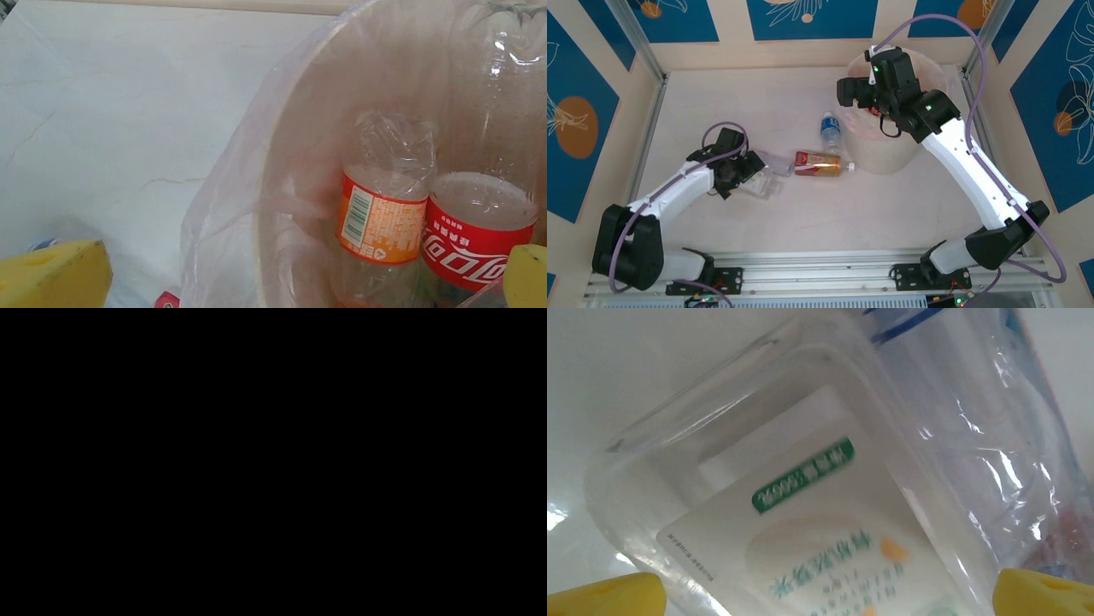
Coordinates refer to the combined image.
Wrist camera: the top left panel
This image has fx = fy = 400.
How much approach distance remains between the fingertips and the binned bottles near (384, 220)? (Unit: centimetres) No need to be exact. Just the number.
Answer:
11
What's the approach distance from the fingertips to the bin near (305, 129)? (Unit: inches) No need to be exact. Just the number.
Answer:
4
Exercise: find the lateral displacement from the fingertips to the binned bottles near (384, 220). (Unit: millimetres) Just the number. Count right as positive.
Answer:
45
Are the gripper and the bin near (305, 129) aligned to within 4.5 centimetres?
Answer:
yes
